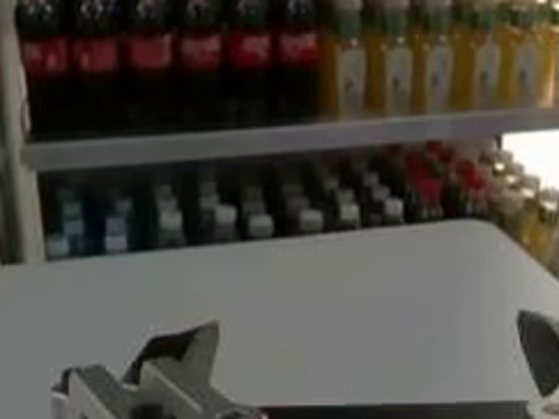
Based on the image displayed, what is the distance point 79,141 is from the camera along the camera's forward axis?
3.555 feet

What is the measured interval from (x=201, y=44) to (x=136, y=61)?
0.092 meters

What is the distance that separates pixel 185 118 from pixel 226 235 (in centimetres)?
18.7

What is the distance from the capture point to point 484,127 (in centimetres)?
119.5

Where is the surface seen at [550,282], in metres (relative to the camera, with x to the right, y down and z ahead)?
(0.202, 0.054, 0.553)

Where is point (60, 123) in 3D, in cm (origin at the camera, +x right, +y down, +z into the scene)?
(-30.5, -12.3, 110.4)

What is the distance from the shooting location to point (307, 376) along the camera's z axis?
1.488ft

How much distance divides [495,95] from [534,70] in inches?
2.98

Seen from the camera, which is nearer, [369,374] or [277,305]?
[369,374]

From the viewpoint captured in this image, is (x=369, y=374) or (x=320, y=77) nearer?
(x=369, y=374)

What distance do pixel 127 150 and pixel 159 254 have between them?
523 millimetres

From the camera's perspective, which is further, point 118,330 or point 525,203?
point 525,203

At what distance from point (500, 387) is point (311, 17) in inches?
30.59

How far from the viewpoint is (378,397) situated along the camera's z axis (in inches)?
17.18

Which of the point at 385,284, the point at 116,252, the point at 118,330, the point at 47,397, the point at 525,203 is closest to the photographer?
the point at 47,397

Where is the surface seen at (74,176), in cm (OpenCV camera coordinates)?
(-34.7, -5.9, 134.5)

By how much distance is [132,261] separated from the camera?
0.593 meters

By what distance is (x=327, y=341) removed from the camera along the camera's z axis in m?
0.487

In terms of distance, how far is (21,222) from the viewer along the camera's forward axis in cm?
112.3

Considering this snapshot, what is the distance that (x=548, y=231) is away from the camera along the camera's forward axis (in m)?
1.280

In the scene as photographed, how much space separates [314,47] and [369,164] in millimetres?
339

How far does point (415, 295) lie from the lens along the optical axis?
54.1 cm

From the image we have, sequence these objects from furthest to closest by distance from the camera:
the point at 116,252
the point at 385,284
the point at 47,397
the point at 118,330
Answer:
the point at 116,252
the point at 385,284
the point at 118,330
the point at 47,397
